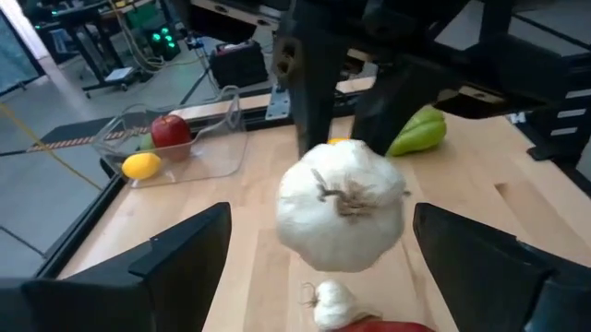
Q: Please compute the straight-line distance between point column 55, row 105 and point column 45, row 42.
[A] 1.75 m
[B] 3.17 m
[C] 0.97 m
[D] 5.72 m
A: [C]
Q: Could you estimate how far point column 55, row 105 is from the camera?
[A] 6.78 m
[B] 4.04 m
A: [B]
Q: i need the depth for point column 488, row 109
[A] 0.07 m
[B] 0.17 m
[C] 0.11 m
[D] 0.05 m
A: [B]
